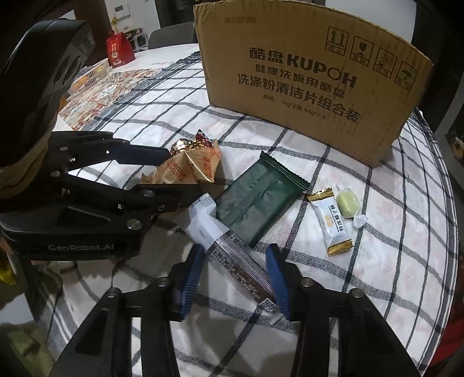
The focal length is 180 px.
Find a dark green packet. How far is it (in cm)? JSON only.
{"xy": [264, 191], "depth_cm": 14.3}
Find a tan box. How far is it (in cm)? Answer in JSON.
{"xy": [321, 72], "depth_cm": 11.3}
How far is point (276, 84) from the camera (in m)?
0.149
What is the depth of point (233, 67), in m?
0.154
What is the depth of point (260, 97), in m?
0.175
